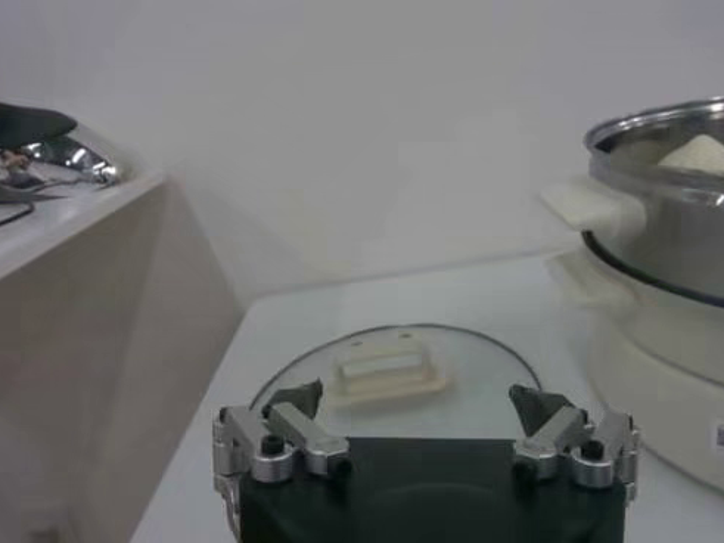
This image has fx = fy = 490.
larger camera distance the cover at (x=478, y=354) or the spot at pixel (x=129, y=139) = spot at pixel (x=129, y=139)
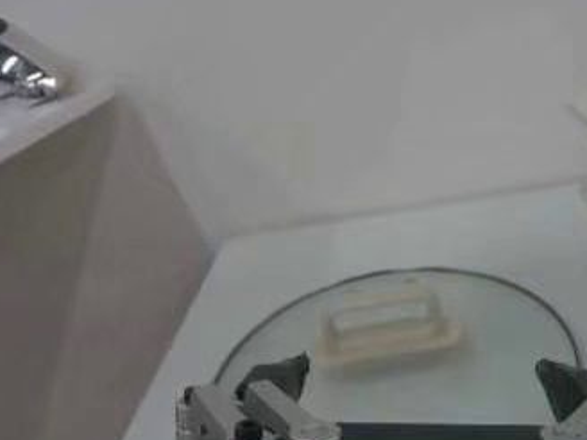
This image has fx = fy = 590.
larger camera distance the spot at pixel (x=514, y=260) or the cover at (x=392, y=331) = spot at pixel (x=514, y=260)
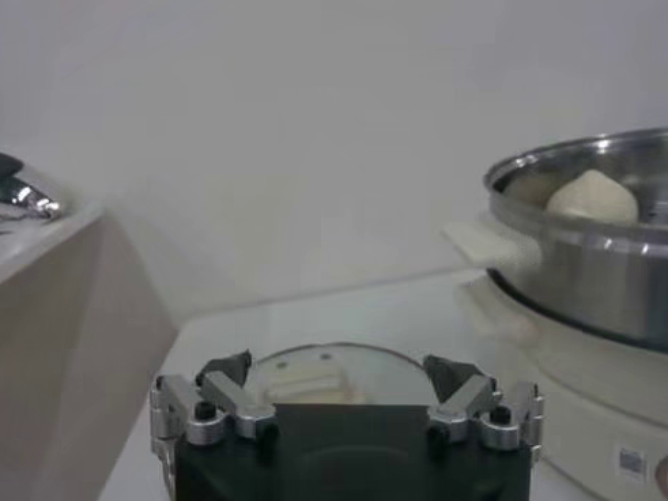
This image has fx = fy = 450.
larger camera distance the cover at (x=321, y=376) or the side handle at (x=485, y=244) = cover
